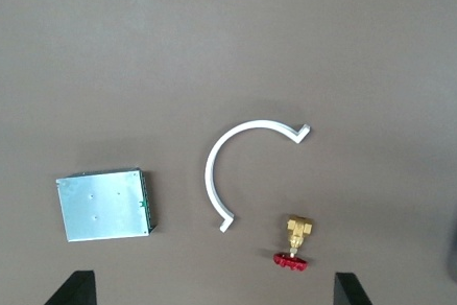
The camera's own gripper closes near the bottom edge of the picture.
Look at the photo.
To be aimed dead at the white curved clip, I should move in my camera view up.
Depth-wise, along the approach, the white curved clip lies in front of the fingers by forty-three centimetres.
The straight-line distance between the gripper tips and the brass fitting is forty-four centimetres.
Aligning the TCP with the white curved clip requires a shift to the right.
